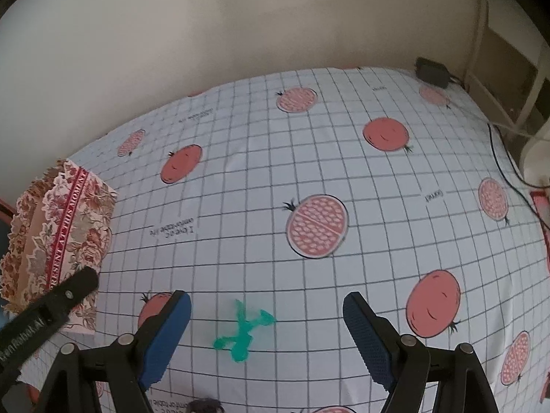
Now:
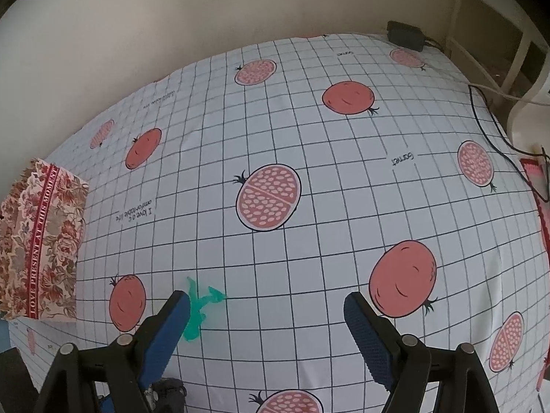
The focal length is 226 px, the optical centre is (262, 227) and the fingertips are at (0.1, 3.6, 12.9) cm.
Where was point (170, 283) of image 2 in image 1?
[213, 304]
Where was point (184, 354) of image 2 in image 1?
[225, 375]
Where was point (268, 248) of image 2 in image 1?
[318, 274]
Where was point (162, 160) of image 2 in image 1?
[204, 178]
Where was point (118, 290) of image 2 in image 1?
[150, 307]
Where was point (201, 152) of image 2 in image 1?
[248, 175]
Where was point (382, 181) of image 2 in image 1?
[417, 216]
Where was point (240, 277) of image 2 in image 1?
[290, 302]
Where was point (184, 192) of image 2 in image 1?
[230, 214]
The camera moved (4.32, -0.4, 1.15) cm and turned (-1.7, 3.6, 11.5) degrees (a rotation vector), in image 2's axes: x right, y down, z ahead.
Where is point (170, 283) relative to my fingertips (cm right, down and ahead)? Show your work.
Same point in image 1: (213, 304)
Lens distortion: too large to triangulate
Estimated depth ≈ 22.4 cm
Right of the camera ≈ -9.9 cm
Down from the camera ≈ 6.1 cm
Offset = (right, down, depth) - fingertips = (-9.9, 6.1, 22.4) - (0.1, 3.6, 12.9) = (-10.0, 2.5, 9.5) cm
Would closing now pinch that exact spot? no
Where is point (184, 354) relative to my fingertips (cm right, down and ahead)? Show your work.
Same point in image 1: (225, 375)
Lens distortion: too large to triangulate
Estimated depth ≈ 20.4 cm
Right of the camera ≈ -8.3 cm
Down from the camera ≈ 13.6 cm
Offset = (right, down, depth) - fingertips = (-8.3, 13.6, 20.4) - (0.1, 3.6, 12.9) = (-8.4, 10.0, 7.5) cm
Would closing now pinch that exact spot? no
